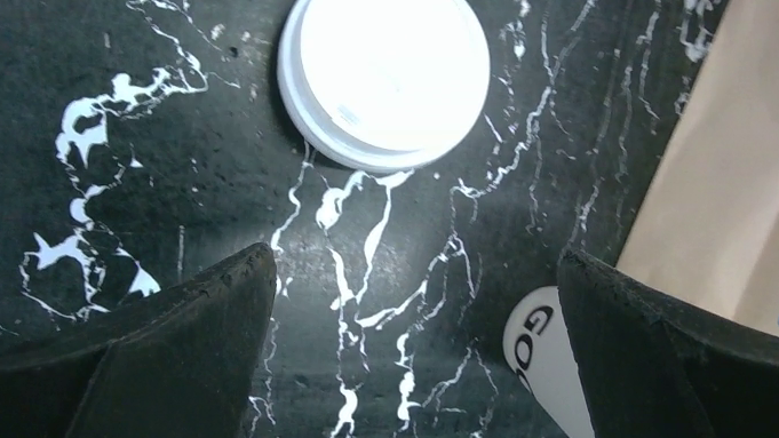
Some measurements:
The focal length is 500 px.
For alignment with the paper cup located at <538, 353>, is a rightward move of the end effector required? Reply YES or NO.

YES

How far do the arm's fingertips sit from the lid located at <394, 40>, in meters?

0.099 meters

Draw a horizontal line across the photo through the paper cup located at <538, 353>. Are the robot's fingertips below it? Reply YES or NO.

NO

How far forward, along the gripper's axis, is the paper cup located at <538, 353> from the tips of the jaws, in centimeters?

2.2 centimeters

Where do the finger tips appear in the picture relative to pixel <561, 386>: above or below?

above

